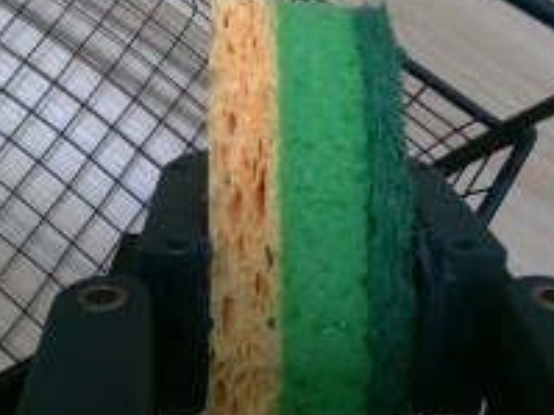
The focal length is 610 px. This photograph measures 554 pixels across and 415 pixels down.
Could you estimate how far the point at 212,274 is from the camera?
76mm

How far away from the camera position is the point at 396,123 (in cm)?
8.0

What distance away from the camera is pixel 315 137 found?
0.256 ft

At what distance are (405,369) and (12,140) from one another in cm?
17.0

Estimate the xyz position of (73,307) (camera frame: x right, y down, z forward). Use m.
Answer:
(-0.023, 0.011, 0.069)

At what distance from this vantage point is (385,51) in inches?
3.24

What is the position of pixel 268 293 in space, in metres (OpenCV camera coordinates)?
(-0.001, 0.010, 0.075)

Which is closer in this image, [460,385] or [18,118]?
[460,385]

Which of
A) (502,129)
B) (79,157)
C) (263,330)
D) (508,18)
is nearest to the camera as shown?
(263,330)

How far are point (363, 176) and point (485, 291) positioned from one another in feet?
0.067

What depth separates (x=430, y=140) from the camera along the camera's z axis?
22.0cm

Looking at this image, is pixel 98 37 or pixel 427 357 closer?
pixel 427 357

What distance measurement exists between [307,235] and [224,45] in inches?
1.12

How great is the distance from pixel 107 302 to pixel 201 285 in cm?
1.2

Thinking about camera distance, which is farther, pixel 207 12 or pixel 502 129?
pixel 207 12

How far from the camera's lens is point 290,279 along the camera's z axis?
0.075 meters

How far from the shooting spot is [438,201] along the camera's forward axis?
90 millimetres

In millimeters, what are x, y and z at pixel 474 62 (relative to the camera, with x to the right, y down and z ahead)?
(74, -54, 227)

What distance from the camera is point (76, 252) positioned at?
0.646 ft

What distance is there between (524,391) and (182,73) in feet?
0.569

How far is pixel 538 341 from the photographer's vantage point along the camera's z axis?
67 millimetres

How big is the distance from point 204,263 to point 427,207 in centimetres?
3.3

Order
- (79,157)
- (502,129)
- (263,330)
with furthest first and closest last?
(79,157) > (502,129) > (263,330)
